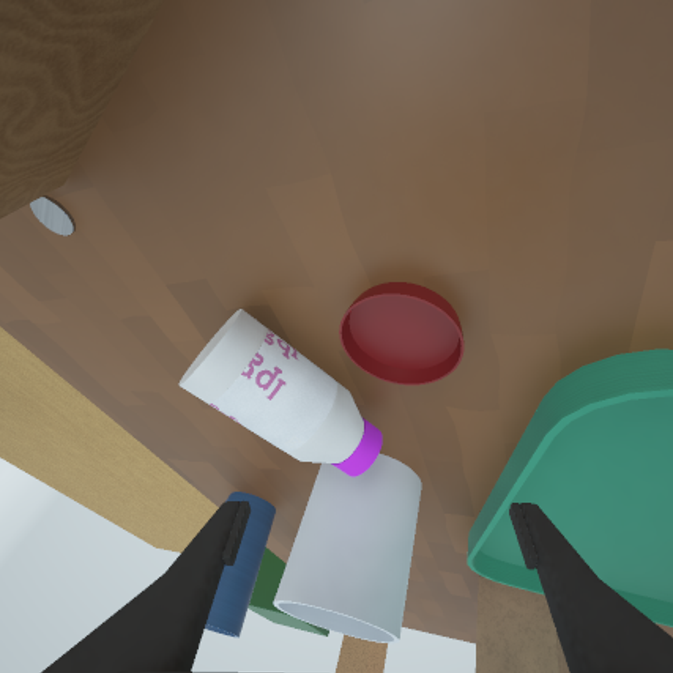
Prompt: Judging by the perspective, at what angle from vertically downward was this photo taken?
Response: 48°

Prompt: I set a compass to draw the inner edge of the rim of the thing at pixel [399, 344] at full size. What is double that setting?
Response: 5.2 cm

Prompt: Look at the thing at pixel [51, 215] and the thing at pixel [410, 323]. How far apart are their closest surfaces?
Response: 12.8 cm

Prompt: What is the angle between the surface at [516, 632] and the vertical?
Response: 0°

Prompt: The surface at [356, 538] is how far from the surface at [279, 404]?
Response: 10.3 cm

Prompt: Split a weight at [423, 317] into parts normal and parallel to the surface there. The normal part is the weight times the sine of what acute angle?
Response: 90°

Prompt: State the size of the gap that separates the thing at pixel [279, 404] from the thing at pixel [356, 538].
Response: 2.9 cm

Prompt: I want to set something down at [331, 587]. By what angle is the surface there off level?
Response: 90°

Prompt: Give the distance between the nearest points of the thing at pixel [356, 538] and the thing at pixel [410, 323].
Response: 9.0 cm

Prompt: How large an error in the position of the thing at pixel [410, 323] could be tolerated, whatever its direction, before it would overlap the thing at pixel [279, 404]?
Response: 1.8 cm

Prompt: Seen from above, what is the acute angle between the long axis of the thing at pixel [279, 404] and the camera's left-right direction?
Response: 40°

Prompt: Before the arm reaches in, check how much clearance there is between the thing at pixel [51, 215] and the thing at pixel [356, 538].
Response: 19.2 cm

